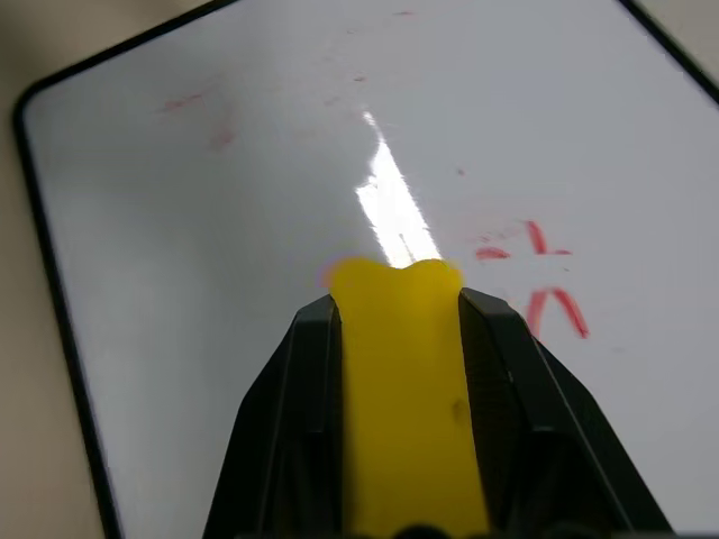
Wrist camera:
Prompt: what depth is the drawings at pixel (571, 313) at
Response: 11.9 centimetres.

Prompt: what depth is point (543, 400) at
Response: 6.4 centimetres.

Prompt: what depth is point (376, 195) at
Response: 13.3 centimetres.

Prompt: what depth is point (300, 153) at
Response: 13.9 centimetres.

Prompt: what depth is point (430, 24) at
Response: 14.9 centimetres.

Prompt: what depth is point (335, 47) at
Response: 14.9 centimetres.

